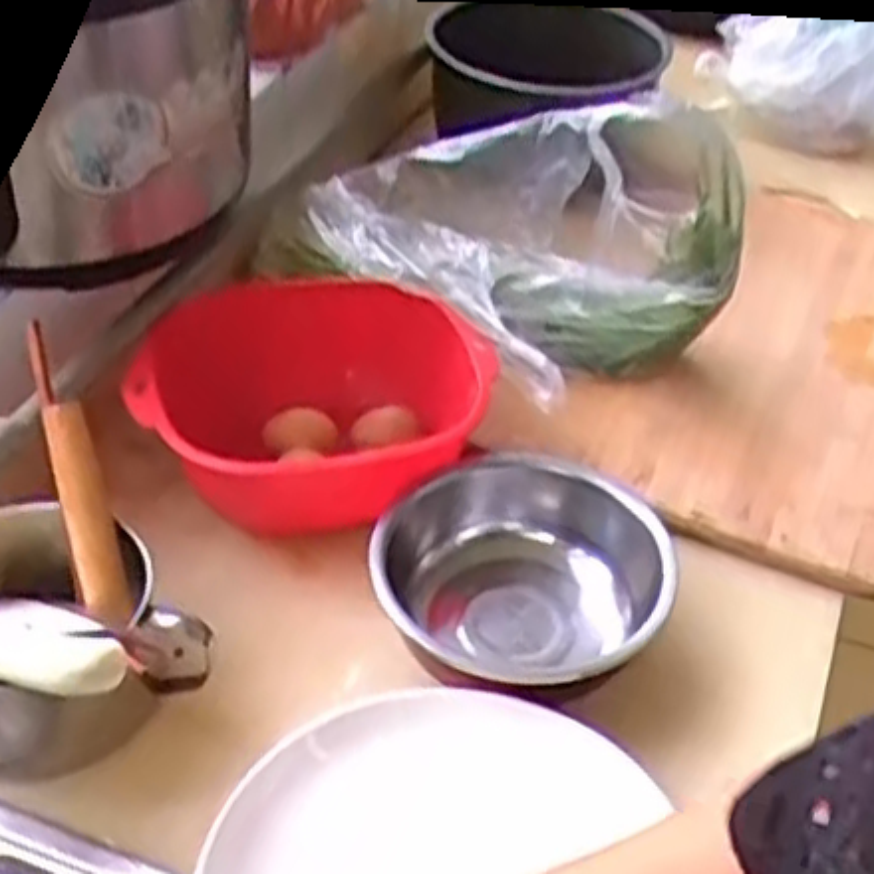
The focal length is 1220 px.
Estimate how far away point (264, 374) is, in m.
0.82
